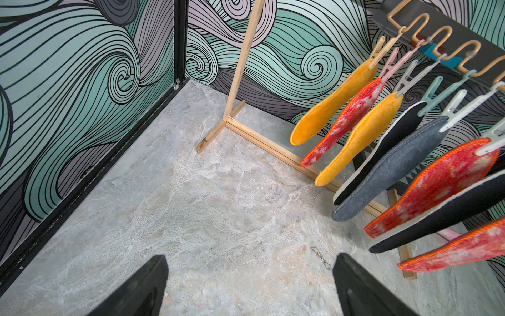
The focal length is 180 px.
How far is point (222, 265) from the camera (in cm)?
32.5
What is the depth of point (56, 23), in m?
0.241
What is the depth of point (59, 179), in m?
0.319
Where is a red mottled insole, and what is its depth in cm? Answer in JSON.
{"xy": [421, 198], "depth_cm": 30.8}
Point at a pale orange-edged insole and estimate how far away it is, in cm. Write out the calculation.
Position in the image: (377, 119)
Opposite edges: (351, 132), (366, 147)
Apparent span = √((366 - 351)² + (147 - 132)²) = 21 px
Actual span ≈ 4.3 cm
Distance from the camera = focal length × actual span / apparent span = 180 × 4.3 / 21 = 36.9 cm
